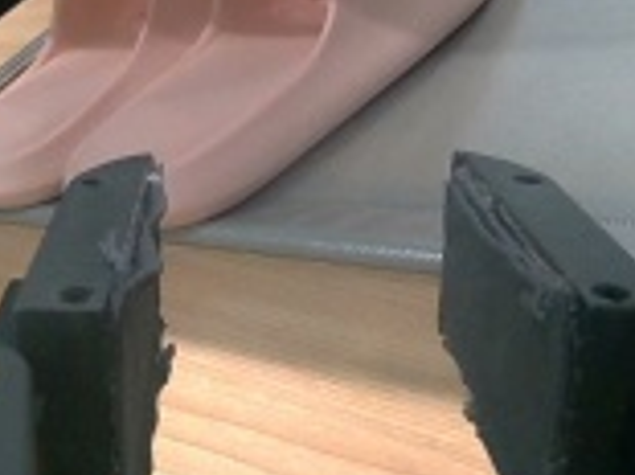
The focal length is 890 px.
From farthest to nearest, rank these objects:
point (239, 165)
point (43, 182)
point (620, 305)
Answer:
point (43, 182) > point (239, 165) > point (620, 305)

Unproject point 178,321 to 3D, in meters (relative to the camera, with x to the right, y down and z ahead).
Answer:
(-0.049, 0.029, 0.309)

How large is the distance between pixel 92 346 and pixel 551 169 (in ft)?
0.823

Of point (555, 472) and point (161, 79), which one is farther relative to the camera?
point (161, 79)

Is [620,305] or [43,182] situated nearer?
[620,305]

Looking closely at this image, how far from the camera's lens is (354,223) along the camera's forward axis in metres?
0.316

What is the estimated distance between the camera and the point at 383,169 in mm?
335

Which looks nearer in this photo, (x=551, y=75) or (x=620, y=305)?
(x=620, y=305)

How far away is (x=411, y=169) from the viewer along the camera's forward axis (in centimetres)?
32.9

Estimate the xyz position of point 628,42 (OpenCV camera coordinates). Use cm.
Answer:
(11.6, -7.4, 34.4)

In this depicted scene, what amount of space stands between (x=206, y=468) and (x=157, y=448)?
1.9 centimetres

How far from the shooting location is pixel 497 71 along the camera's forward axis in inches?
14.13

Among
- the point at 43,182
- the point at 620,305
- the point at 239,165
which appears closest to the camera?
the point at 620,305

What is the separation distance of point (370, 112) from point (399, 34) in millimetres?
34

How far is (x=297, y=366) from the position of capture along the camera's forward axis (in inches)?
10.83

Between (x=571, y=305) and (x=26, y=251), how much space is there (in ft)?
1.094

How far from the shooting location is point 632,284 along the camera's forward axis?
0.080 meters

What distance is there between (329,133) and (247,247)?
0.063 m

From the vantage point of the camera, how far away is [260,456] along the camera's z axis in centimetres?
25.3

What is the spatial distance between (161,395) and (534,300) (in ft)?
0.709

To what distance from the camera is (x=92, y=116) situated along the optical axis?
0.389 meters

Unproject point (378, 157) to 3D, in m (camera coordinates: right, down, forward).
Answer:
(0.022, -0.031, 0.340)

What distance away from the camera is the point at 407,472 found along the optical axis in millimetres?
234
